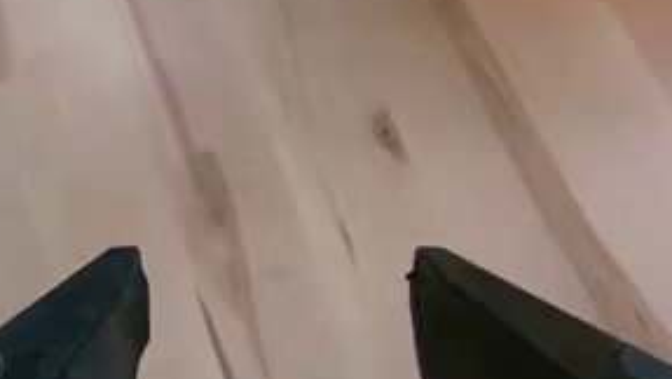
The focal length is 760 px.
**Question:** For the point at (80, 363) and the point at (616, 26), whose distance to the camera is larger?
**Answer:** the point at (616, 26)

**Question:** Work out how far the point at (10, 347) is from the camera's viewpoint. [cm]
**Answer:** 7.0 centimeters

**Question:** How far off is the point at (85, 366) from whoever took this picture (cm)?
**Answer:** 7.1 centimeters

